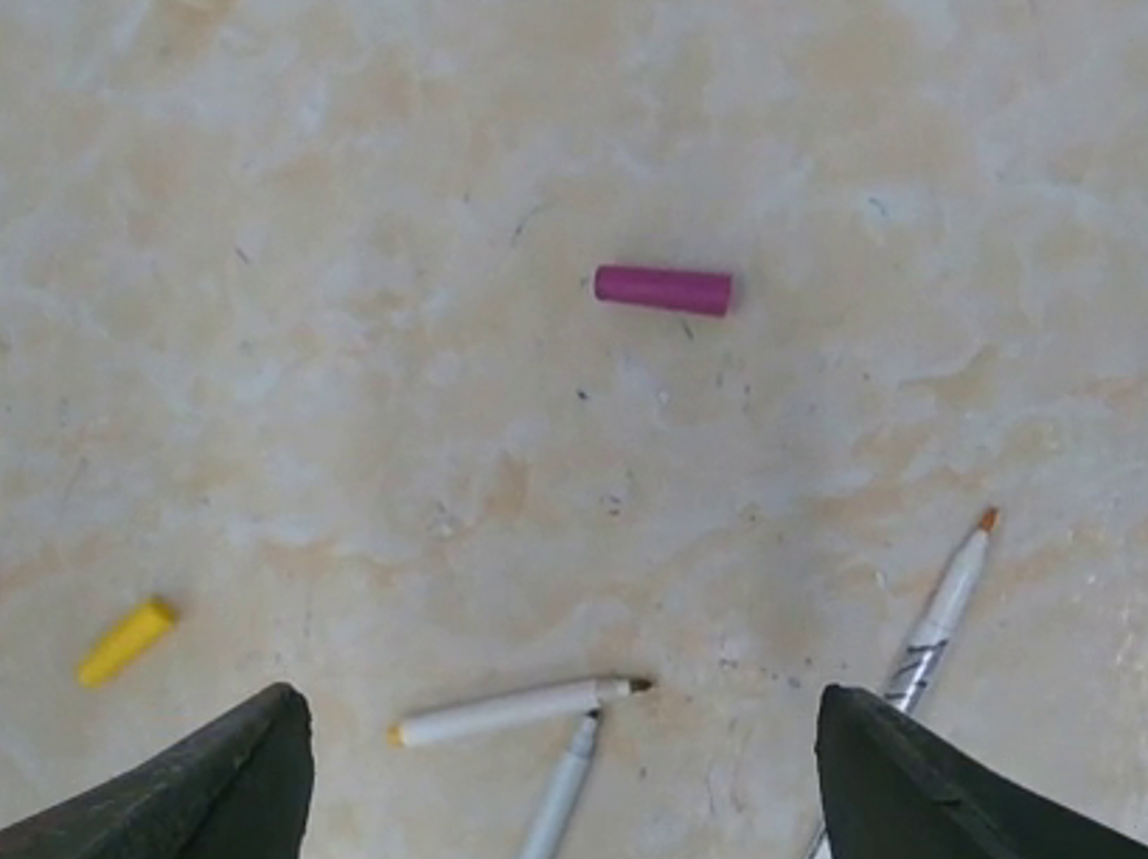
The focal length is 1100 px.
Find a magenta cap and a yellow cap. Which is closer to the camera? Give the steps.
Magenta cap: pixel (680, 290), depth ≈ 32.3 cm
Yellow cap: pixel (141, 627), depth ≈ 37.8 cm
Comparison: 32.3 < 37.8
Closer to the camera: magenta cap
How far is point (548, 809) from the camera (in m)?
0.341
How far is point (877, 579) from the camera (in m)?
0.320
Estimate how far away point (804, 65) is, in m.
0.325
